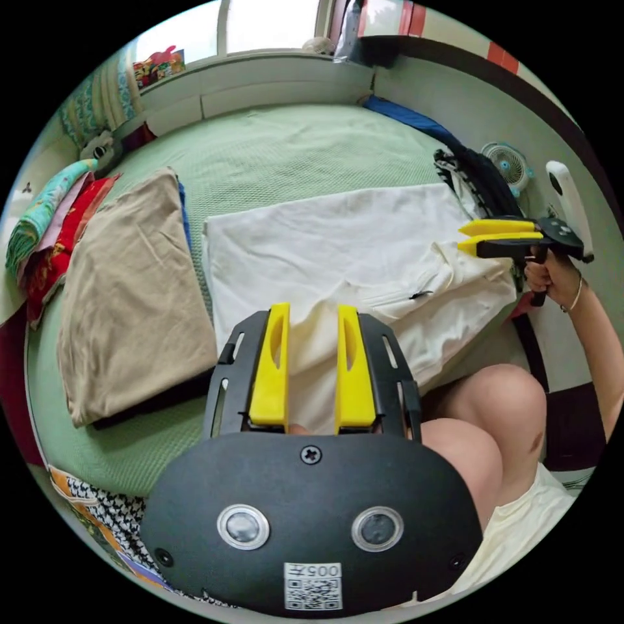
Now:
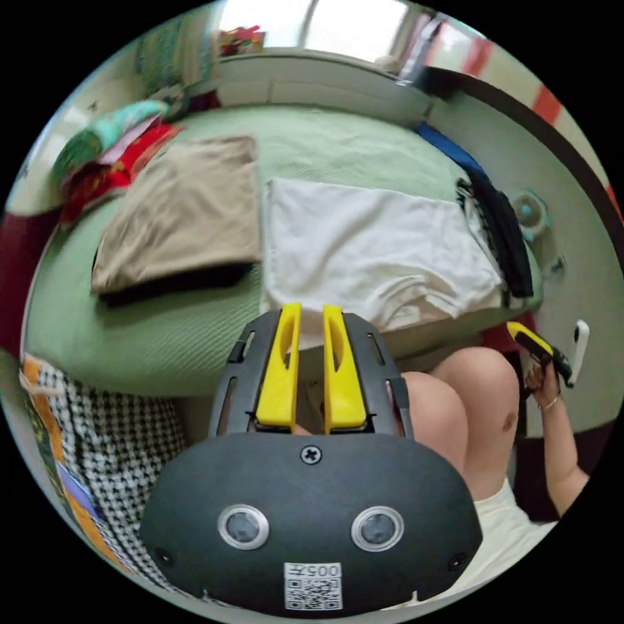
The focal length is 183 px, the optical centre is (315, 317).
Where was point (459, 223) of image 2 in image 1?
[454, 208]
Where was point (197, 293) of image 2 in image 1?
[169, 412]
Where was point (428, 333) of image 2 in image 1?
[449, 364]
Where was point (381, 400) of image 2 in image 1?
moved
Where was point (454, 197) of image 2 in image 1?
[435, 172]
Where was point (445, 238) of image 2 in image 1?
[447, 234]
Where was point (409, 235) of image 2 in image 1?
[405, 247]
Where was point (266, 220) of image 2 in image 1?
[215, 288]
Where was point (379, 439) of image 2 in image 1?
on the gripper
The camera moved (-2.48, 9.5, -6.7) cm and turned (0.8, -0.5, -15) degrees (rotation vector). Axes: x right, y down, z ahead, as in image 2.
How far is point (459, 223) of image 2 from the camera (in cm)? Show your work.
In image 1: (454, 208)
Lens distortion: too large to triangulate
Estimated depth ≈ 35.0 cm
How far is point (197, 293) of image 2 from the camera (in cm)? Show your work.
In image 1: (169, 412)
Lens distortion: too large to triangulate
Estimated depth ≈ 21.8 cm
